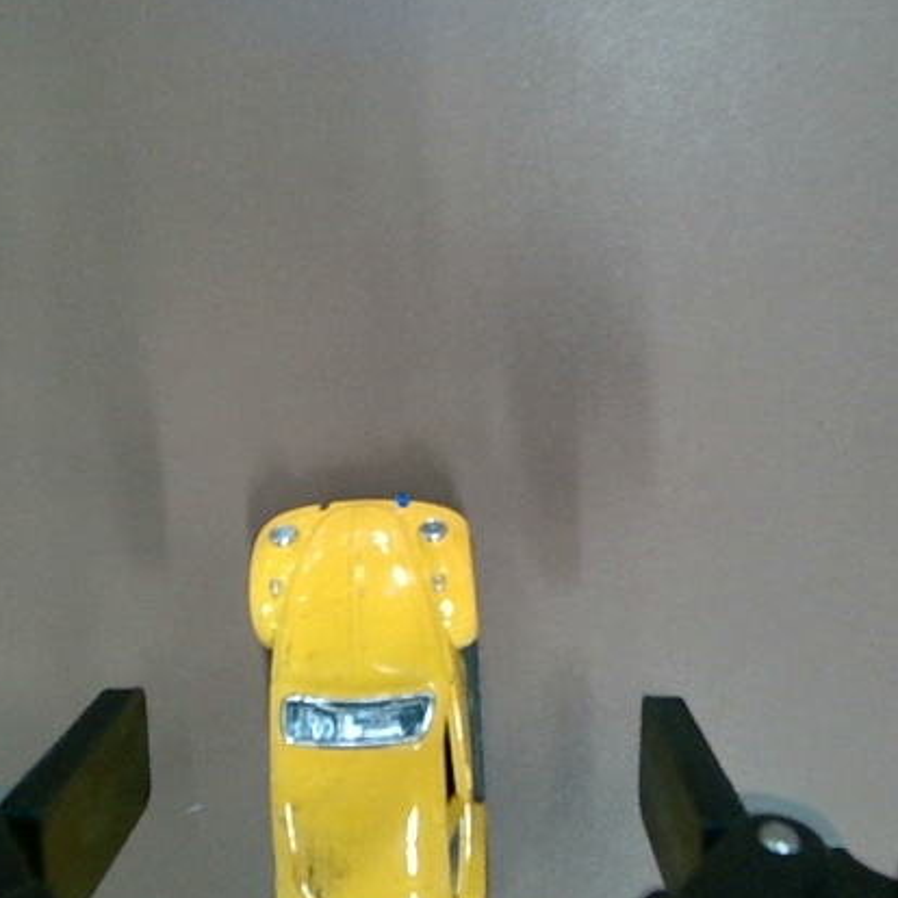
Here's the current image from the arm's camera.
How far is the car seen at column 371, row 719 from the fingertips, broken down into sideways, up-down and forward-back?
0.6 centimeters to the left; 0.1 centimeters down; 0.0 centimeters forward

